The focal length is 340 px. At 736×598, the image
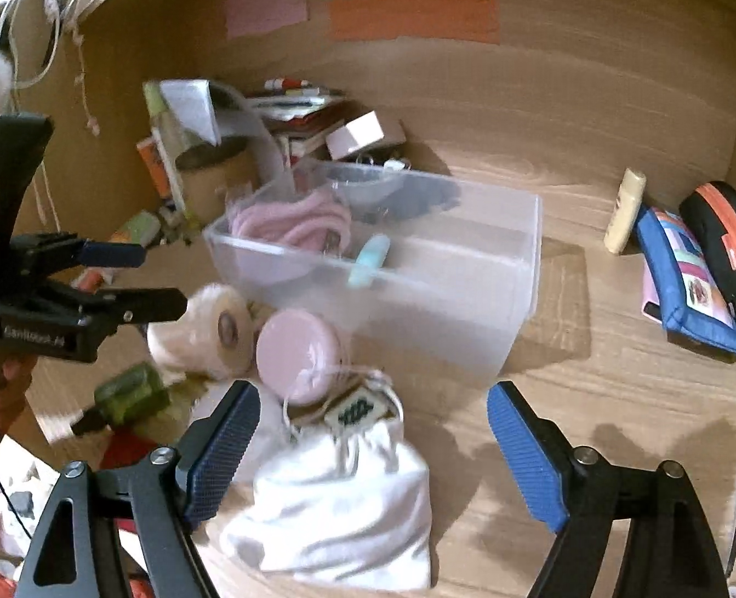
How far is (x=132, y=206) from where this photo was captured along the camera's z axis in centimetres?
38.6

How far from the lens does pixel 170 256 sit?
1.209 feet

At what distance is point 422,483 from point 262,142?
1.183 ft

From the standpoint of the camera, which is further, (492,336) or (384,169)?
(384,169)

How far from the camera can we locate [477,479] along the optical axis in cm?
17.1

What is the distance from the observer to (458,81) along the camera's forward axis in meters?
0.313

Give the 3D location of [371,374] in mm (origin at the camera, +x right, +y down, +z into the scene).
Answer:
(2, 45, 197)

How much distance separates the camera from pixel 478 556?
0.137 m

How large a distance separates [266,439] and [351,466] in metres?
0.052

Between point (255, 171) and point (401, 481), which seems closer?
point (401, 481)

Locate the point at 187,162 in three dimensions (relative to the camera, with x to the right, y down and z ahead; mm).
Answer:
(-194, -146, 305)

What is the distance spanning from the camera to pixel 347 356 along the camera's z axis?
199 mm

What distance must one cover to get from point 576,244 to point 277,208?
0.320 meters

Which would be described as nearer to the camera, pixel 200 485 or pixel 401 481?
pixel 200 485

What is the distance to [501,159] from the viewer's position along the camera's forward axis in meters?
0.354

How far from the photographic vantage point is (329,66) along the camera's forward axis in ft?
1.157

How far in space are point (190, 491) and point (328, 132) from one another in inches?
15.22

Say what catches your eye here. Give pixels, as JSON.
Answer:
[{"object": "clear bin", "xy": [487, 285]}]
